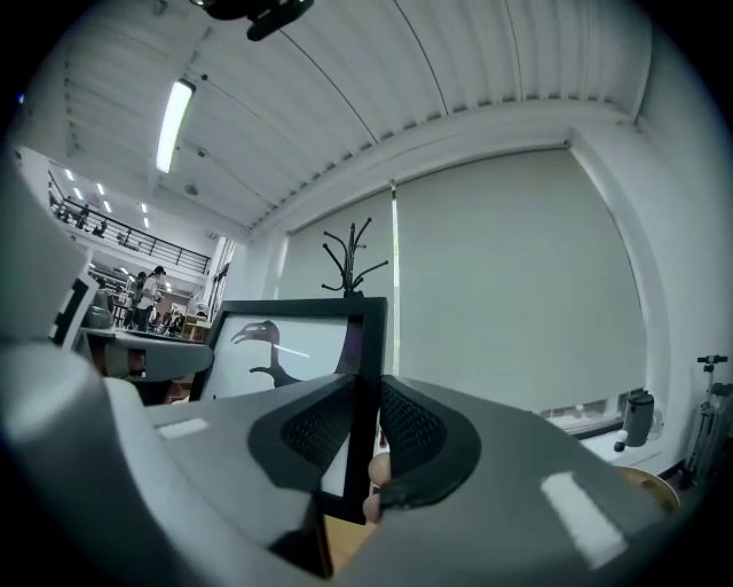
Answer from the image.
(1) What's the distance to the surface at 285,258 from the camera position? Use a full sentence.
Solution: The surface at 285,258 is at a depth of 227.5 cm.
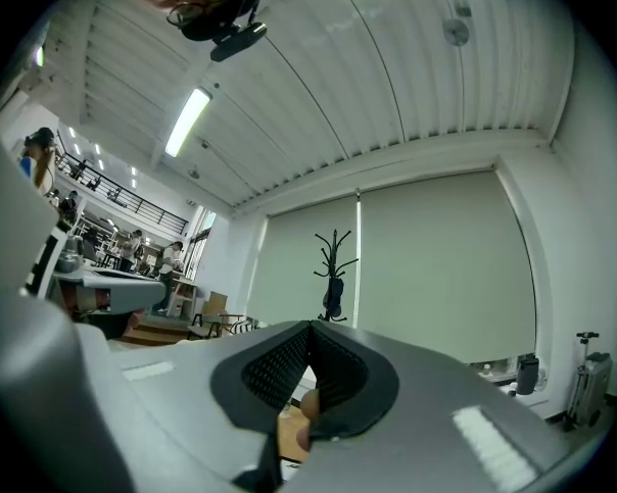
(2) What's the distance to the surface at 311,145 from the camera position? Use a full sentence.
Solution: The surface at 311,145 is at a depth of 169.0 cm.
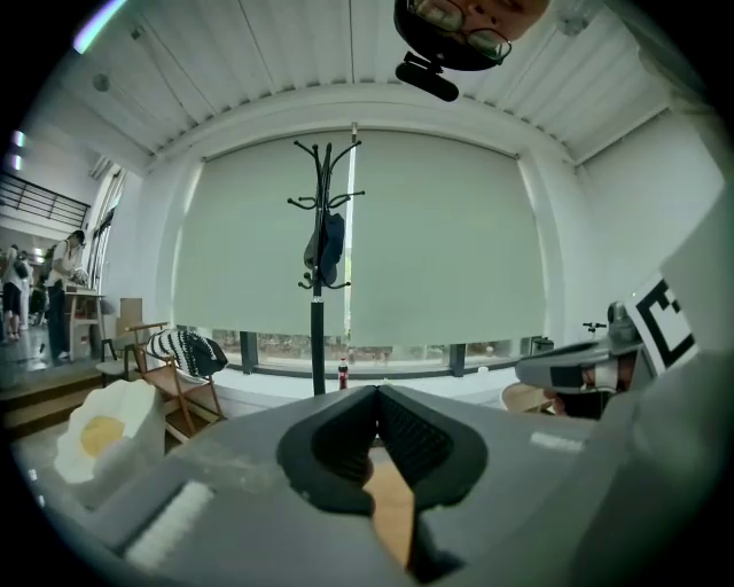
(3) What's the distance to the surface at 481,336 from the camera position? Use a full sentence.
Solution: The surface at 481,336 is at a depth of 116.6 cm.
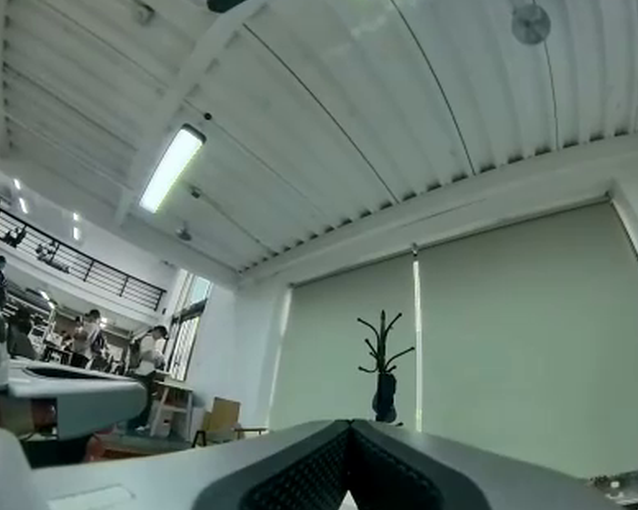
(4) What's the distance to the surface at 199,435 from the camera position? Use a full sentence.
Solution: The surface at 199,435 is at a depth of 217.7 cm.
